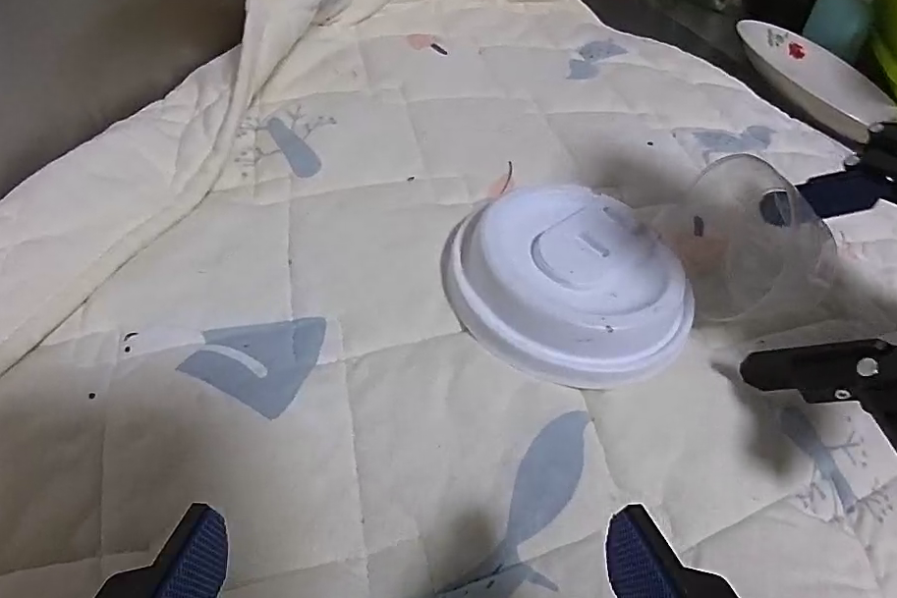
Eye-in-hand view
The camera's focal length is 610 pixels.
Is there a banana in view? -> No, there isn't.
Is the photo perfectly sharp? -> No, it looks somewhat soft, with hazy smudges in places.
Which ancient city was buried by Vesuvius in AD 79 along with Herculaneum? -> Pompeii
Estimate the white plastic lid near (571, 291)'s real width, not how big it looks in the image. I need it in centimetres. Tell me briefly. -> Looks like 8.5 centimeters.
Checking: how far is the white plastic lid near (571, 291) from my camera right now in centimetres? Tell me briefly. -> Approximately 19.5 centimeters.
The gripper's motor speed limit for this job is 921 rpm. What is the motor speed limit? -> The motor speed limit is 921 rpm.
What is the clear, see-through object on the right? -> It looks like a clear plastic cup lying on its side.
